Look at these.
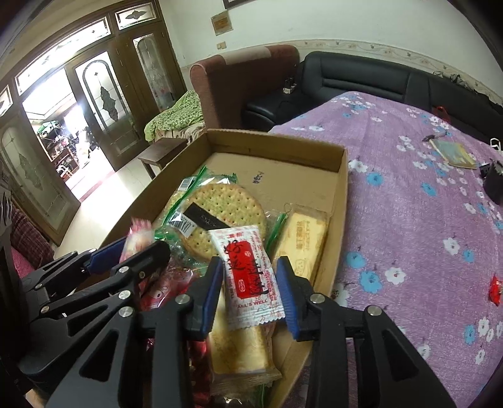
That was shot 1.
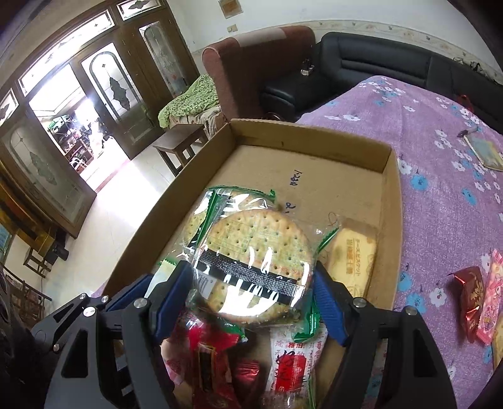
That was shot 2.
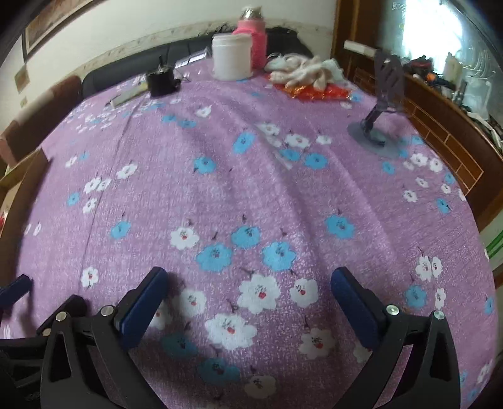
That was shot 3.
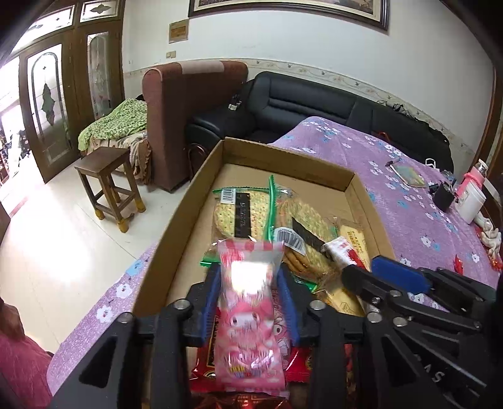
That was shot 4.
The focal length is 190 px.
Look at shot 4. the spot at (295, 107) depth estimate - 1237 mm
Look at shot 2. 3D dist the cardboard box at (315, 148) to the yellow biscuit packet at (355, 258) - 132 mm
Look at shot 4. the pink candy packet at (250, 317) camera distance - 96 mm
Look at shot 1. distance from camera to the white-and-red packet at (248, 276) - 115 mm
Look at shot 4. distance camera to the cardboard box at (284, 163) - 262 mm
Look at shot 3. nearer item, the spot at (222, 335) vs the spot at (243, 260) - The spot at (222, 335)
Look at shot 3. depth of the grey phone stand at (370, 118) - 196 mm
